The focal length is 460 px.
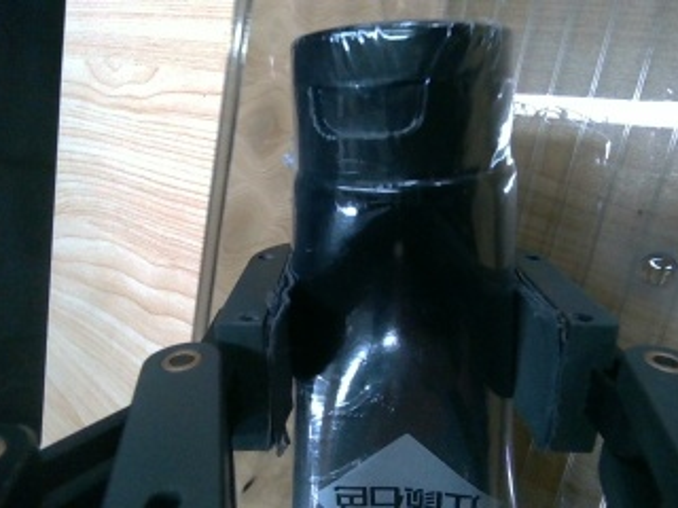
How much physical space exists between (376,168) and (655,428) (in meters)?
0.052

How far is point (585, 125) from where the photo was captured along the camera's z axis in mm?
119

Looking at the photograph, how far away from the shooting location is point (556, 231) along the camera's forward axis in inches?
4.93

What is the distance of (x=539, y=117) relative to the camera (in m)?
0.126

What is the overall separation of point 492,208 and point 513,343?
0.088 ft

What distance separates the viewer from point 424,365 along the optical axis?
0.250 ft

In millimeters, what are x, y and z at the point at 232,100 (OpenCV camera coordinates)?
(-46, -66, 200)

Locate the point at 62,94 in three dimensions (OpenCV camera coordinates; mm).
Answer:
(-174, -101, 294)

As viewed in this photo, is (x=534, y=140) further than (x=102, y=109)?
No

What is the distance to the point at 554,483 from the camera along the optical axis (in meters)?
0.131

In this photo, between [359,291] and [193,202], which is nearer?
[359,291]

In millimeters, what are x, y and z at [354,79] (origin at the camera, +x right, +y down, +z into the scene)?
(3, -27, 70)

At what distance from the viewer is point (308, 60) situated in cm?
7.5

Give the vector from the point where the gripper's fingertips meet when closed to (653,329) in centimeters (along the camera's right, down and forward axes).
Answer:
(6.7, 1.3, 0.1)

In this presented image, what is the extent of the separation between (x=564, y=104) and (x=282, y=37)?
4.37 inches

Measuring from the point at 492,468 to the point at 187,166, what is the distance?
0.191 m

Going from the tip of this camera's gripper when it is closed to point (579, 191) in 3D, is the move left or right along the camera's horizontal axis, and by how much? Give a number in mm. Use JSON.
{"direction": "right", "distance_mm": 52}

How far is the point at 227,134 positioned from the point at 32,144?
3.087ft

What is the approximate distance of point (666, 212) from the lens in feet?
0.359

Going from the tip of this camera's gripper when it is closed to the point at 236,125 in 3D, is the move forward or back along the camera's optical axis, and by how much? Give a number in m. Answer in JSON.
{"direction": "forward", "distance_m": 0.087}

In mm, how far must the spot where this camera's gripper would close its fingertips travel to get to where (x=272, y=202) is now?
92

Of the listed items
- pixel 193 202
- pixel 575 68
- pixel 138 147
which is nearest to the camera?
pixel 575 68

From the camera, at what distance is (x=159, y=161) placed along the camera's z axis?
0.773 feet

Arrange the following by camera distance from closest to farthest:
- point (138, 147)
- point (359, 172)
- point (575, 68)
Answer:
point (359, 172) < point (575, 68) < point (138, 147)

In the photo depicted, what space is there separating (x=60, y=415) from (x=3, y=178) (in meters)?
0.784

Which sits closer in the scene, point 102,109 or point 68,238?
point 102,109

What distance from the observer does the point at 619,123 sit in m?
0.114
